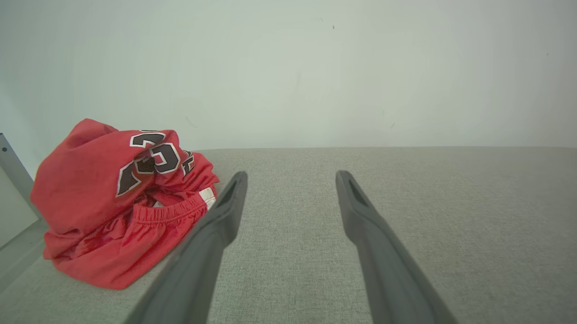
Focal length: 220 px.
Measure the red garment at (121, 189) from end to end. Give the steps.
Actual size ≈ 20.1 cm
Endpoints: (54, 264), (174, 132)
Apparent size = sqrt((174 - 54)^2 + (264 - 132)^2) = 178 px
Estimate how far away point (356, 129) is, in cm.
62.4
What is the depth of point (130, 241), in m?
0.216
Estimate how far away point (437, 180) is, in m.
0.335
